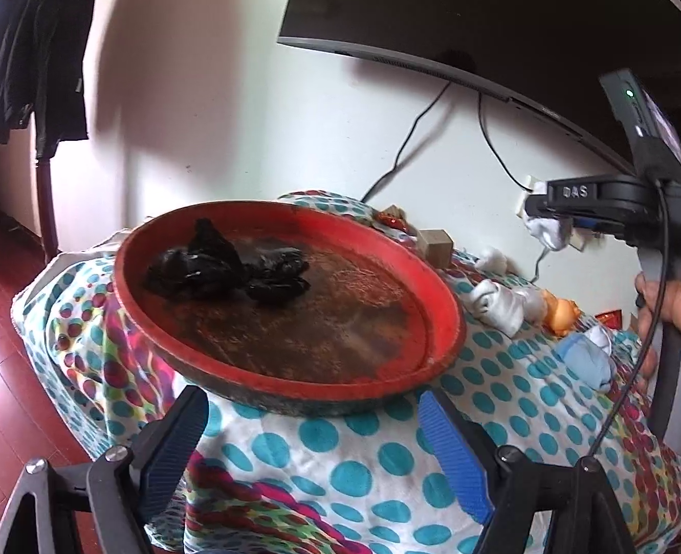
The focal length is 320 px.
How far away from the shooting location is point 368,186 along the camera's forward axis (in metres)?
0.616

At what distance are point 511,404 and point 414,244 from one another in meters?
0.342

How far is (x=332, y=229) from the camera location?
1.431 ft

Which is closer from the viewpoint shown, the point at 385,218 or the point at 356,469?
the point at 356,469

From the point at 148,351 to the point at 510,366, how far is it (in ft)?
1.127

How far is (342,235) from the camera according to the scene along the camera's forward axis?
43.6 centimetres

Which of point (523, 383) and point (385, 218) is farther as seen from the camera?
point (385, 218)

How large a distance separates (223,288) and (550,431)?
32.5cm

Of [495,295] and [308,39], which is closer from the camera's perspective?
[495,295]

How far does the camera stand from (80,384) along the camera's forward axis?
27.6 cm

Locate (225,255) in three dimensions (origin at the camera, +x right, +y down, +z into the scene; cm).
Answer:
(-9.2, -1.8, 24.1)

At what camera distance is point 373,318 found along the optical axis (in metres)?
0.304

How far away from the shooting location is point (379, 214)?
0.607 m

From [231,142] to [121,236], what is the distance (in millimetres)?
334

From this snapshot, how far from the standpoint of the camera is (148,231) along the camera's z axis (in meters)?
0.271

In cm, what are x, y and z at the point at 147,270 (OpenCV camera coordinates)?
(-17.2, -0.8, 24.5)

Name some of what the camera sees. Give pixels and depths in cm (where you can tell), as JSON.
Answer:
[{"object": "dotted cloth", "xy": [349, 465], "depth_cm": 16.0}, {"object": "television", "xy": [472, 9]}, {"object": "round red tray", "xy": [441, 306], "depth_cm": 31.5}, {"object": "blue sock", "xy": [585, 362]}, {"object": "wooden block", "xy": [436, 247], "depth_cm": 44.1}]

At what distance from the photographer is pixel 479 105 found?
0.487 m
